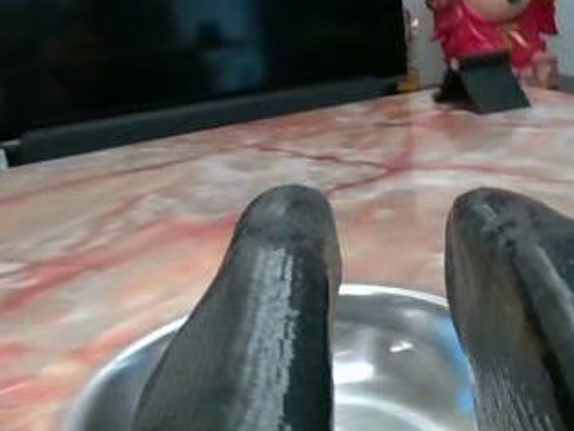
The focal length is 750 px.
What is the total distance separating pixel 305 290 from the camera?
0.238 ft

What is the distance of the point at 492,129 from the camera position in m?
0.777

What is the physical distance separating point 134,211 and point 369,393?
392 millimetres

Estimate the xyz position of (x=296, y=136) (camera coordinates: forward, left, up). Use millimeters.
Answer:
(849, -9, 91)

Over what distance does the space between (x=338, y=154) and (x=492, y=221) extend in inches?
26.37

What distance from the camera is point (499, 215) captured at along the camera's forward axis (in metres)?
0.087

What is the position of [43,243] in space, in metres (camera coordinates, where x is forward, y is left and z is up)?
(0.602, 0.202, -0.023)

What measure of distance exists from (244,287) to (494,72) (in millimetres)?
859

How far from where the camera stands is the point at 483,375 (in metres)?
0.087

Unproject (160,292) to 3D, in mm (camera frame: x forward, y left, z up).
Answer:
(479, 83, -50)

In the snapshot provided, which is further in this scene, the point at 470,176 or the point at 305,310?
the point at 470,176

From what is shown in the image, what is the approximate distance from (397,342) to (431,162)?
39.7 centimetres

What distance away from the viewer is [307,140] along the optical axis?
0.832 meters

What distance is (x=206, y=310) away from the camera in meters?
0.072

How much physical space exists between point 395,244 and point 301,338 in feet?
1.456

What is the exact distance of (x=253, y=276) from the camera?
73mm

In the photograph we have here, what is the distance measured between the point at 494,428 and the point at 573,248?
2.2cm

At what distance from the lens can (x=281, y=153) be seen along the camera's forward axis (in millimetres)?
791

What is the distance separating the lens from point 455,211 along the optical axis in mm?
99
